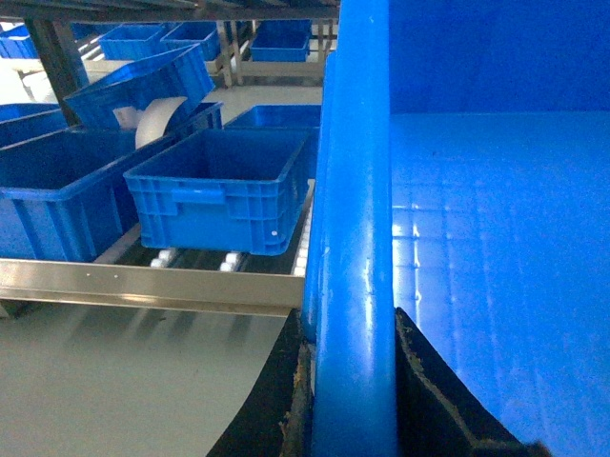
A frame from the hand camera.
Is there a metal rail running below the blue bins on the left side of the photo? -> Yes, a metal rail runs below the blue bins.
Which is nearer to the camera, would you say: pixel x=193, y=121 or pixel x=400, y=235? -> pixel x=400, y=235
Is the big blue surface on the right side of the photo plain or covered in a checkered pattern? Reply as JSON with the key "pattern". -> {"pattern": "plain"}
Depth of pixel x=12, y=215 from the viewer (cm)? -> around 68.4 cm
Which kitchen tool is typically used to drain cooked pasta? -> A colander
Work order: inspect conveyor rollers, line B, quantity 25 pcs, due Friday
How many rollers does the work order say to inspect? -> 25 pcs
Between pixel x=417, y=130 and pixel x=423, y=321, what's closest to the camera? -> pixel x=423, y=321
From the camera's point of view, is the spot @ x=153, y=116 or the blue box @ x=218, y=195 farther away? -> the spot @ x=153, y=116
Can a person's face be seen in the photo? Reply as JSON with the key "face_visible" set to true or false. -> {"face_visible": false}
